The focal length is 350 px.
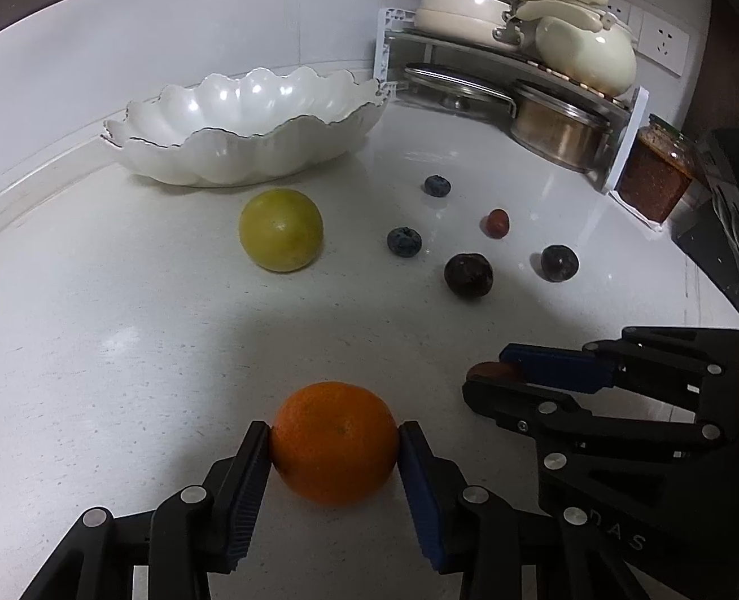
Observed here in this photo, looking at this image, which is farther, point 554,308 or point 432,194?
point 432,194

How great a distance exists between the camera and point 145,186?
0.913 feet

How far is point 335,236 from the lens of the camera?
23.4 cm

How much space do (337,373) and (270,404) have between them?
0.116 ft

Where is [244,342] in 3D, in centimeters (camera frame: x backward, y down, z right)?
(-16.8, 2.1, -6.3)

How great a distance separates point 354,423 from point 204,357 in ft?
0.32

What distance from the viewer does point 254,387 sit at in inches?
5.94

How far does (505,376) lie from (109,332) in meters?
0.22

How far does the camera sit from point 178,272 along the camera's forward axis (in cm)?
19.9

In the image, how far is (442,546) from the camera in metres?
0.06

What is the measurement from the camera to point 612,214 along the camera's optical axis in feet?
1.15

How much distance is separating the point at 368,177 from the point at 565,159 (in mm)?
322

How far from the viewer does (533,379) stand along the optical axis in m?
0.15

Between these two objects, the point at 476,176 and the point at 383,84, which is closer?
the point at 476,176

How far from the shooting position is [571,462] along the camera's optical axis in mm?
79

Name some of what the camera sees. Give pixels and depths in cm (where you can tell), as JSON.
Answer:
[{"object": "yellow-green citrus", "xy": [281, 228], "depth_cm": 17.8}, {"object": "white scalloped bowl", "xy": [247, 127], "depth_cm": 36.6}, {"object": "jar", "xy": [656, 175]}, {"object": "orange", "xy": [335, 443], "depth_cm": 9.8}]

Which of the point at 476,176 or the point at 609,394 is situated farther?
the point at 476,176

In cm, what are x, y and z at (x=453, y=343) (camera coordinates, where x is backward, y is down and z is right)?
(-18.2, 2.2, 4.5)
